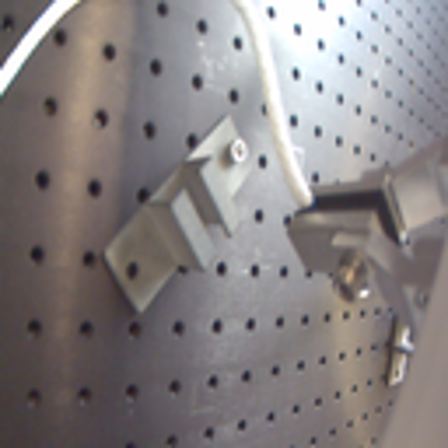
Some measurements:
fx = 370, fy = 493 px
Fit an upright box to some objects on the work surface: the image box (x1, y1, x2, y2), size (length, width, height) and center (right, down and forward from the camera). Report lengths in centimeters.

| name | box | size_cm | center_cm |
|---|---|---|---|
| metal bracket | [105, 119, 252, 312] | [8.9, 3.1, 2.9] | [-1.4, -0.6, 18.0] |

